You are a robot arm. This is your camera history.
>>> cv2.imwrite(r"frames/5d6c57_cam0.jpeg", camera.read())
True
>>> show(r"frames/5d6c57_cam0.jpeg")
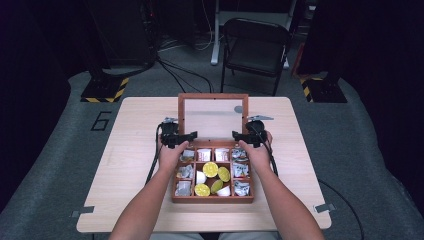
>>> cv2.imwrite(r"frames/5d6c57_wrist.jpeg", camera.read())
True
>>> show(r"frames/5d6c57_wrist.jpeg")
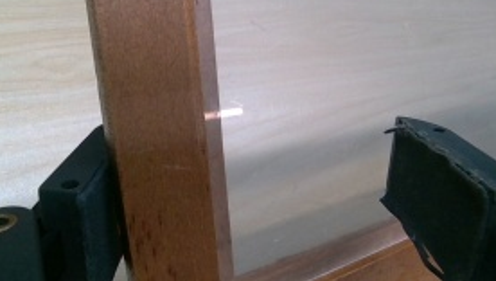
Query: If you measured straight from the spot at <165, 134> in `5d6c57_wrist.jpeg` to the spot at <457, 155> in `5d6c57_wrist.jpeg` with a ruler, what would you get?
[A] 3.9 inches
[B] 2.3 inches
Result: [B]
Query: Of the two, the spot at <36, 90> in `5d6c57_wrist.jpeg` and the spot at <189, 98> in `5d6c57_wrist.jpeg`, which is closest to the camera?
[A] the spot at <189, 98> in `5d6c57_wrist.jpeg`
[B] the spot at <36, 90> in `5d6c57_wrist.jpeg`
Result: [A]
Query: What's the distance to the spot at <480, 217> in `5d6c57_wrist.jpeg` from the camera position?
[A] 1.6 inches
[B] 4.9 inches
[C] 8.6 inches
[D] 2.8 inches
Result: [D]
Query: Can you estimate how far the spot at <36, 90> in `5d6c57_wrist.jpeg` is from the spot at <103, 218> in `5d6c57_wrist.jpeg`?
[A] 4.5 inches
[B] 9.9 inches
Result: [A]
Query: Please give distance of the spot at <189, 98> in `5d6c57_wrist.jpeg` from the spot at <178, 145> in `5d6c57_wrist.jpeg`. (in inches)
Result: 0.4 inches.
